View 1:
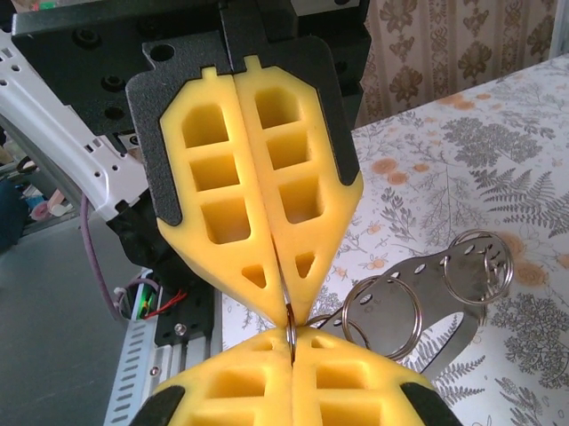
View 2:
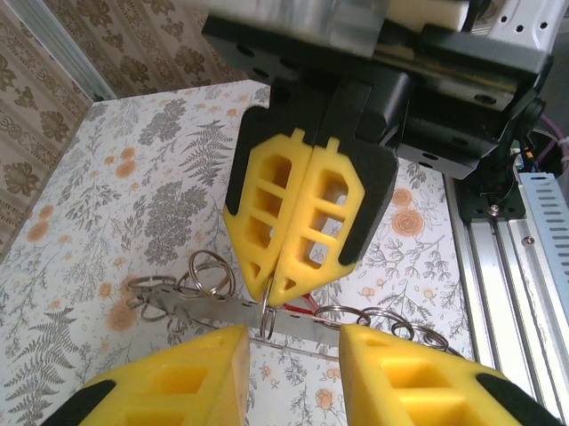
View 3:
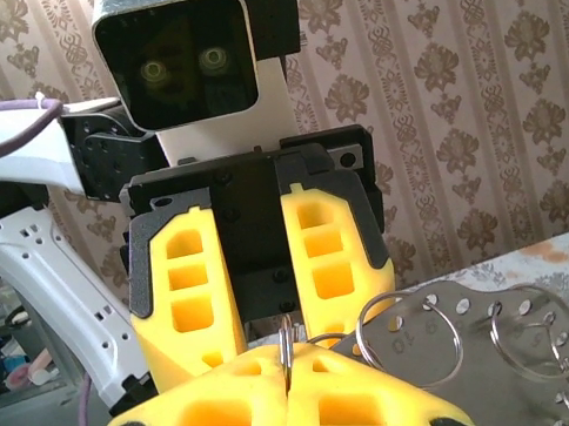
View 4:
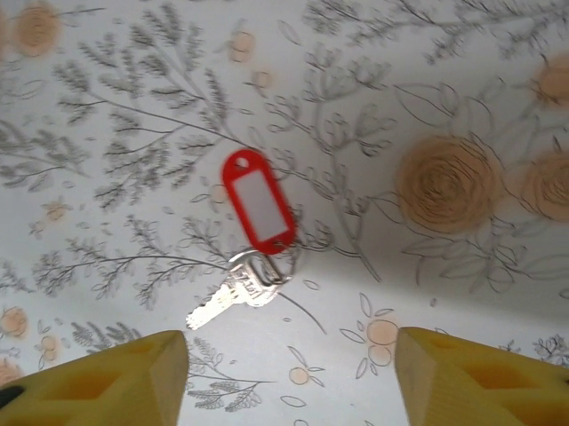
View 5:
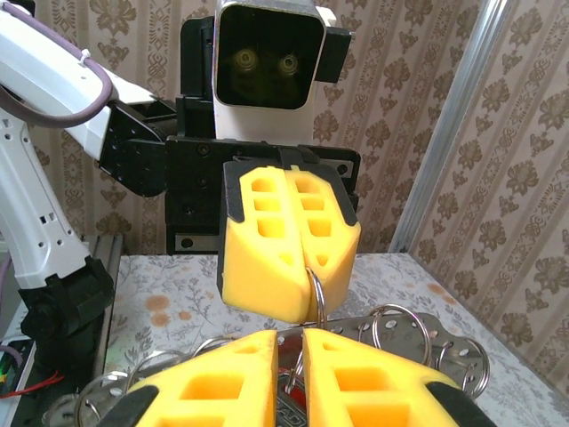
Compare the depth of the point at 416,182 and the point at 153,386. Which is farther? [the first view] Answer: Of the pair the point at 416,182 and the point at 153,386, the one farther out is the point at 416,182.
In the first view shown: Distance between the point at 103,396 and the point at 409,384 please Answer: The actual distance between the point at 103,396 and the point at 409,384 is close to 0.422 meters.
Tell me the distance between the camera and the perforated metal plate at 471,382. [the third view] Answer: In camera coordinates, the perforated metal plate at 471,382 has a depth of 0.110 meters.
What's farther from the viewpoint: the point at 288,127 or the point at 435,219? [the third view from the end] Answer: In terms of distance to the camera, between the point at 288,127 and the point at 435,219 the larger belongs to the point at 435,219.
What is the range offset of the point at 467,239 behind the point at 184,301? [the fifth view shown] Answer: Relative to the point at 184,301, the point at 467,239 is further back by 0.208 meters.
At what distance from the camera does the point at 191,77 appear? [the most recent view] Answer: The camera is separated from the point at 191,77 by 0.241 meters.
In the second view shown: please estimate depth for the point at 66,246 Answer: From the lens, the point at 66,246 is about 0.564 meters away.
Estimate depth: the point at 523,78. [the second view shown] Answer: The estimated depth of the point at 523,78 from the camera is 0.091 meters.
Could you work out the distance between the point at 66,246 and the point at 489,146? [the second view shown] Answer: Straight-line distance, the point at 66,246 to the point at 489,146: 0.628 meters.
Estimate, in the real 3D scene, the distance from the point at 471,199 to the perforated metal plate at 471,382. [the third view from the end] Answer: distance from the point at 471,199 to the perforated metal plate at 471,382 is roughly 0.682 meters
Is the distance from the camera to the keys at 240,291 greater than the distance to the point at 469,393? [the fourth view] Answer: Yes
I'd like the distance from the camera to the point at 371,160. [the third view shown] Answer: The camera is separated from the point at 371,160 by 0.181 meters.
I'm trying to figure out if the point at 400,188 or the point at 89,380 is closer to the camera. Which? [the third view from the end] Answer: The nearer to the camera, of the point at 400,188 and the point at 89,380, is the point at 89,380.
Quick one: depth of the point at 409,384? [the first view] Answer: Measured from the camera, the point at 409,384 is 0.063 meters away.
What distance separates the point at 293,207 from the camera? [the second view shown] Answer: The point at 293,207 is at a depth of 0.113 meters.
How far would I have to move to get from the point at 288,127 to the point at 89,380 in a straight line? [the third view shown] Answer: The point at 288,127 and the point at 89,380 are 0.354 meters apart.
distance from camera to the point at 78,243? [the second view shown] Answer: The camera is separated from the point at 78,243 by 0.560 meters.
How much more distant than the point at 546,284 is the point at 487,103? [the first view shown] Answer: The depth of the point at 487,103 exceeds that of the point at 546,284 by 0.260 meters.
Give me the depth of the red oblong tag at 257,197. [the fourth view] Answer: The red oblong tag at 257,197 is at a depth of 0.155 meters.
